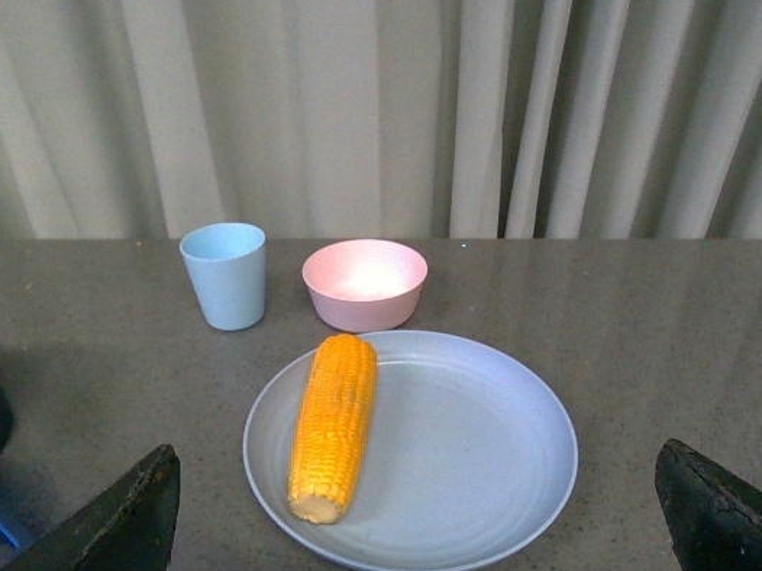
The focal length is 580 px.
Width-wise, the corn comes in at 4.8 cm.
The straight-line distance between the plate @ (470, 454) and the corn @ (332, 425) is 10.4 cm.
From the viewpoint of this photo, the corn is 37.5 cm away.
